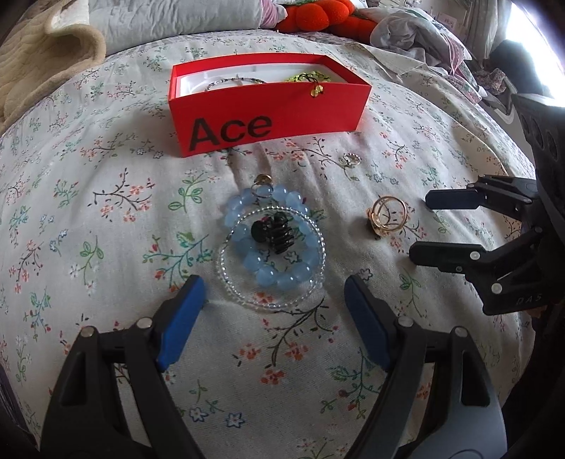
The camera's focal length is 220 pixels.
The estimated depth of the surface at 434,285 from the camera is 4 inches.
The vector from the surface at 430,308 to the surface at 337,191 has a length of 4 inches.
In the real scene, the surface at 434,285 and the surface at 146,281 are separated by 7 inches, point to point.
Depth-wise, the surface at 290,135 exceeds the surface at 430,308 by 3 inches.
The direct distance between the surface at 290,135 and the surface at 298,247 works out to 4 inches.
